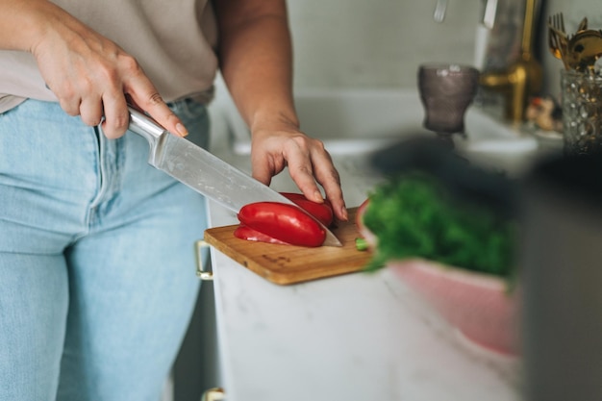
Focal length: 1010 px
The span of the fork @ (558,38) from edge to edge is 2.5 cm.
The physical width of the kitchen knife comes out to 4.4 cm.
